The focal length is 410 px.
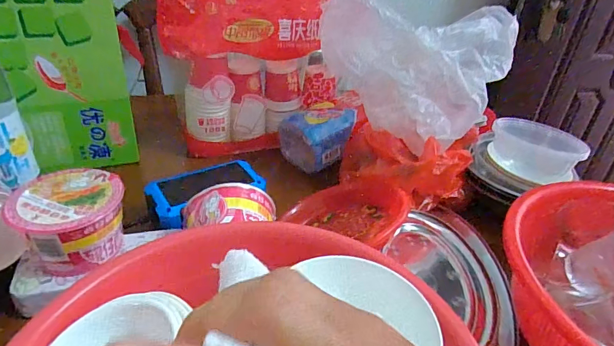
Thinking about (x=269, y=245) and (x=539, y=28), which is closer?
(x=269, y=245)

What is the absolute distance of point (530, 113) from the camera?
1.142 metres

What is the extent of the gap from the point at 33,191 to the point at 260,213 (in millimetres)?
216

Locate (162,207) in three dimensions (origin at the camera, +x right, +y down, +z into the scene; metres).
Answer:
(-0.164, 0.039, 0.459)

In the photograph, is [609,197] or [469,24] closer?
[609,197]

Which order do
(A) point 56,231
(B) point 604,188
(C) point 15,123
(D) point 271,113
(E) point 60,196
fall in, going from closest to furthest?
1. (A) point 56,231
2. (E) point 60,196
3. (B) point 604,188
4. (C) point 15,123
5. (D) point 271,113

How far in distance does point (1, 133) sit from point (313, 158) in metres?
0.378

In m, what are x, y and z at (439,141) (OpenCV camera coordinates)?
(0.165, -0.039, 0.503)

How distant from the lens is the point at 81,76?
0.532 m

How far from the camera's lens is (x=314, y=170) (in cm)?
59.7

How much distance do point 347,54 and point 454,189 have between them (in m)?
0.230

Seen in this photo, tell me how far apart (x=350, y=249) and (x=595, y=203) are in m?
0.278

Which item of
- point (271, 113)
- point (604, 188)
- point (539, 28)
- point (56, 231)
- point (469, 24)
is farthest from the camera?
point (539, 28)

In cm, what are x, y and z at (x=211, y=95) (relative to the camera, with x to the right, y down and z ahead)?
(-14.0, -11.3, 59.5)

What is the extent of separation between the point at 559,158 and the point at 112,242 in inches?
21.53

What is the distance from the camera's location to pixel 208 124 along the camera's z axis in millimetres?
618

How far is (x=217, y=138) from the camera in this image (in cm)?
63.3

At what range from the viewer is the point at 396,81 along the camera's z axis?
50.4cm

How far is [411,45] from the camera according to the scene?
0.488m

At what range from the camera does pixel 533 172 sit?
557 mm

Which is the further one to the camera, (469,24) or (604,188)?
(469,24)

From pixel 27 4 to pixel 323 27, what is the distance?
35.2 cm

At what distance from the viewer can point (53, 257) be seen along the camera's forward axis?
1.204 ft
